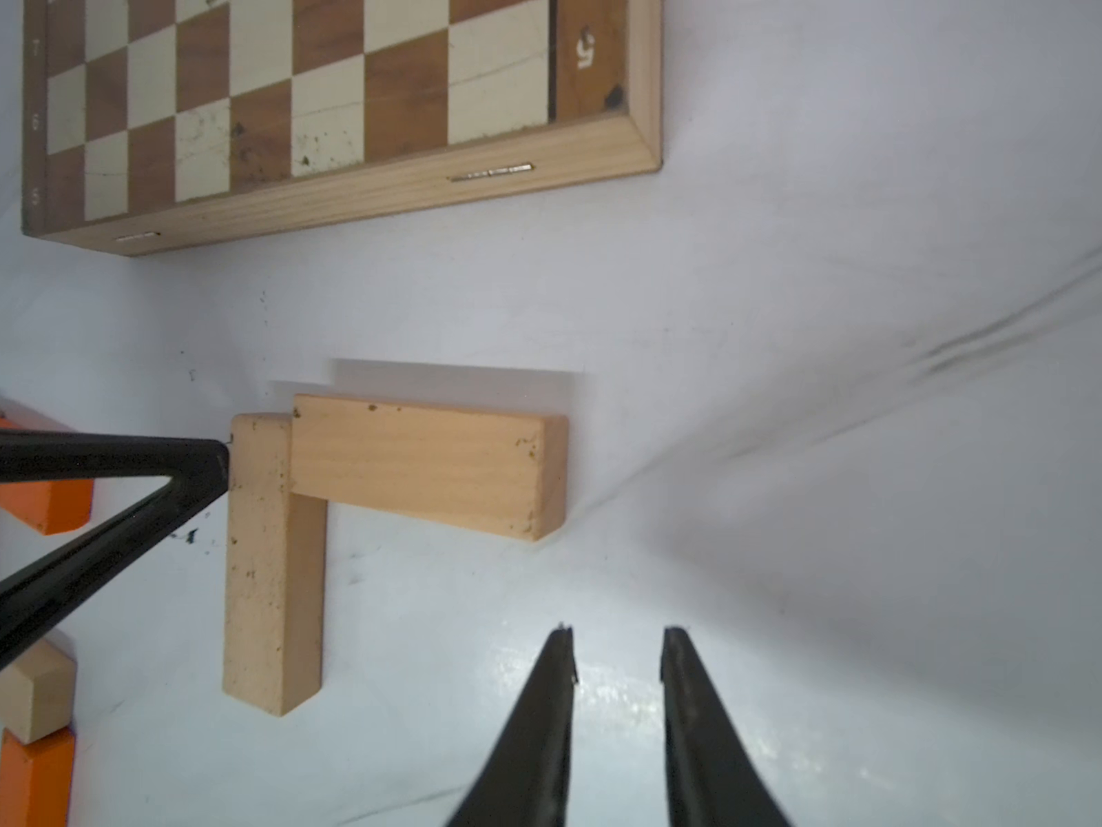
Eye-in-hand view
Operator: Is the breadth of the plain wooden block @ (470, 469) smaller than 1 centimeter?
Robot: No.
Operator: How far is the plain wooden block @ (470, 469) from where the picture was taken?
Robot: Looks like 12.0 centimeters.
